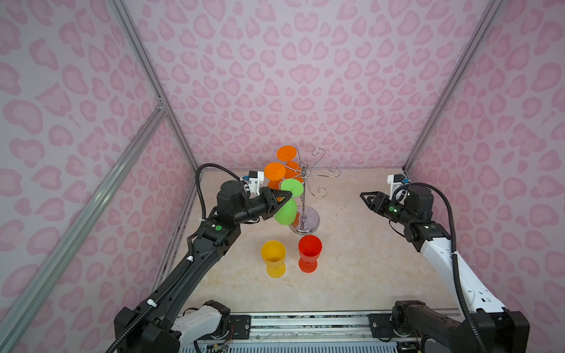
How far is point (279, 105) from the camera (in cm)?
98.7
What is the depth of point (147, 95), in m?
0.857
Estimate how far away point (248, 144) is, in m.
1.139
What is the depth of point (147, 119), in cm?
86.0
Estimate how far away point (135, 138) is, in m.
0.785
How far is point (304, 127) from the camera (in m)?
1.066
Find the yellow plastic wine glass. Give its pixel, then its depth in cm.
(272, 251), 80.4 cm
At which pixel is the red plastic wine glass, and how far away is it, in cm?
(310, 247), 76.4 cm
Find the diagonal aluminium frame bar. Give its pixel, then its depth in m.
(117, 175), 0.672 m
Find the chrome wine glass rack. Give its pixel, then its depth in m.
(307, 221), 1.042 m
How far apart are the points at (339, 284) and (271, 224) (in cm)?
38.2
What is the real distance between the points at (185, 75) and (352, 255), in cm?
99.3
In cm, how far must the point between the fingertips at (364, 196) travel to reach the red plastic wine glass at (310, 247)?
26.9
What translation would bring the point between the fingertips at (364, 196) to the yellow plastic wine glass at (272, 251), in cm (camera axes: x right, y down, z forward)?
-33.2, 20.5, 1.1
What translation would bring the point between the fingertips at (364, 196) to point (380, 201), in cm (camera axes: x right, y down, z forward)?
1.5, 1.4, -10.5
